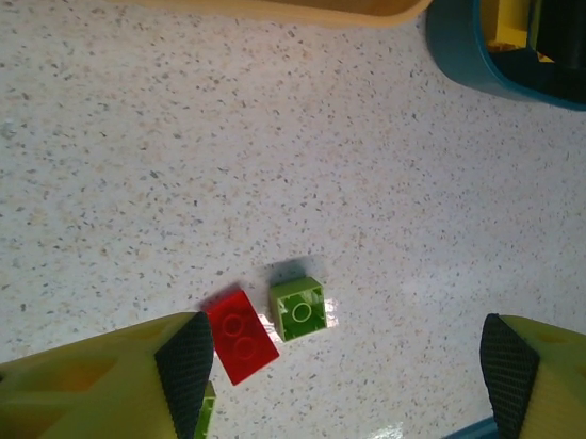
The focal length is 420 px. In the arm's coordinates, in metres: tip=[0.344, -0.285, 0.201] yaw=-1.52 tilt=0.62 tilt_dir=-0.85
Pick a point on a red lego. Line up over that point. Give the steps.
Red lego: at (243, 320)
Spot straight below the gripper: (201, 210)
Gap right in the image ≈ 0.020 m
Gap up in the image ≈ -0.068 m
Image right, in the arm's axes = (cos(yaw), sin(yaw)) = (cos(-1.52), sin(-1.52)) = (0.051, -0.999)
Image up, in the arm's axes = (-sin(yaw), cos(yaw)) = (0.999, 0.051)
Move = gap right × image right + gap up × image up = 0.020 × (0.051, -0.999) + (-0.068) × (0.999, 0.051) = (-0.067, -0.023) m
Goal = tip + move = (0.344, -0.285) + (-0.067, -0.023) = (0.277, -0.308) m
Distance to move = √((-0.067)² + (-0.023)²) = 0.071 m
Lined up already (within 0.02 m)? 0.071 ≥ 0.02, so no
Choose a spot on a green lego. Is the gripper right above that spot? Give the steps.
Green lego: at (299, 308)
Spot straight below the gripper: (201, 210)
Gap right in the image ≈ 0.057 m
Gap up in the image ≈ -0.066 m
Image right, in the arm's axes = (cos(yaw), sin(yaw)) = (cos(-1.52), sin(-1.52)) = (0.051, -0.999)
Image up, in the arm's axes = (-sin(yaw), cos(yaw)) = (0.999, 0.051)
Move = gap right × image right + gap up × image up = 0.057 × (0.051, -0.999) + (-0.066) × (0.999, 0.051) = (-0.063, -0.060) m
Goal = tip + move = (0.344, -0.285) + (-0.063, -0.060) = (0.281, -0.345) m
Distance to move = √((-0.063)² + (-0.060)²) = 0.087 m
Lined up (within 0.02 m)? 0.087 ≥ 0.02, so no
